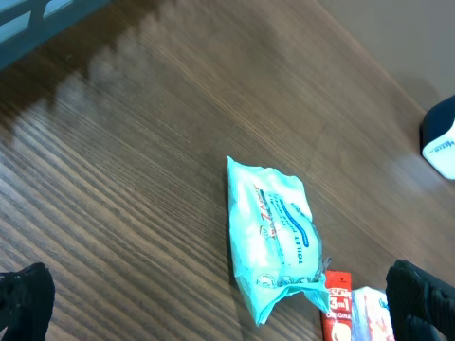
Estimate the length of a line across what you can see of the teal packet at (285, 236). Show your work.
True span ≈ 6.4 cm
Endpoints: (230, 242), (317, 233)
Apparent span = √((317 − 230)² + (242 − 233)²) = 87 px
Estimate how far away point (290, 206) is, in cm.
23.8
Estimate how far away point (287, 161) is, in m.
0.309
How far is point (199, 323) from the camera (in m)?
0.196
